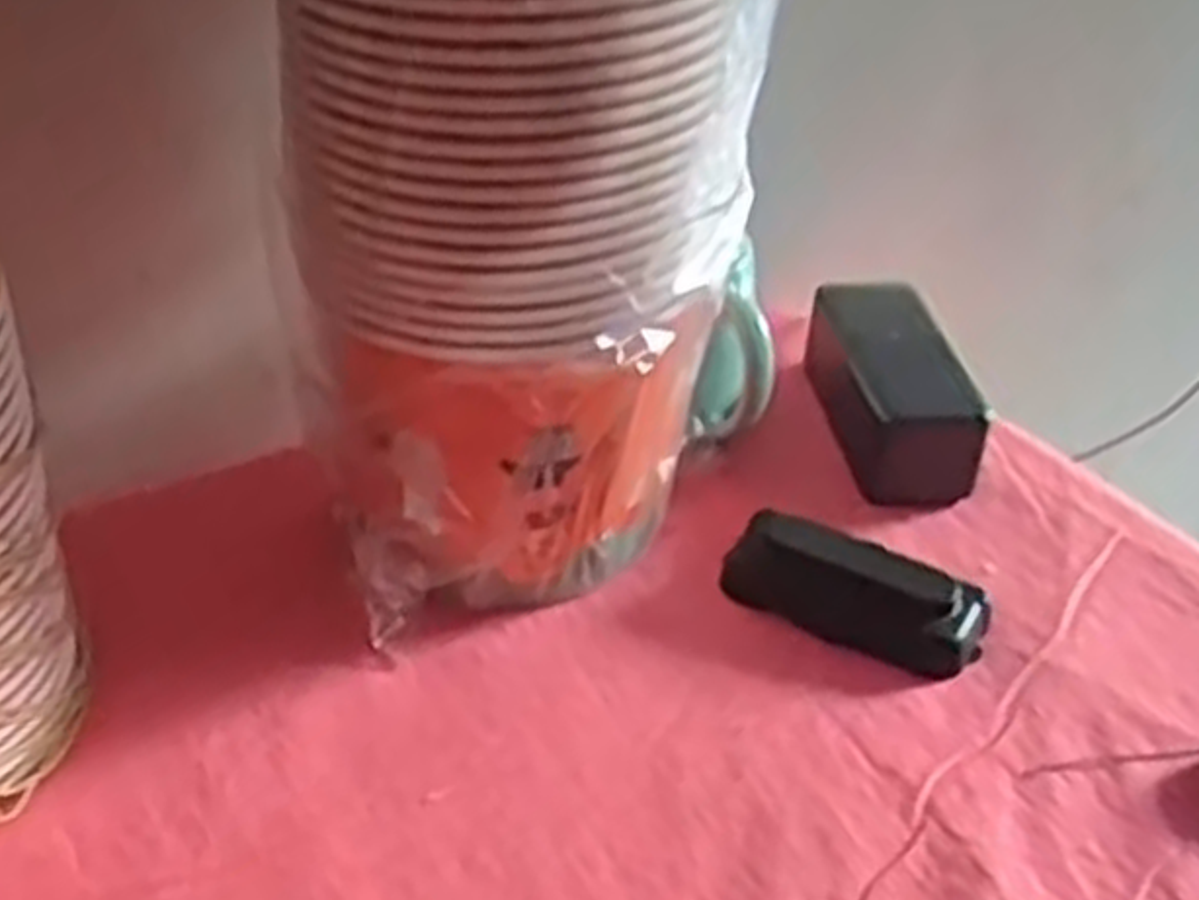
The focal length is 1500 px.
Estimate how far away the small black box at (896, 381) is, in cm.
72.6
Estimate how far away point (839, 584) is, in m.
0.620
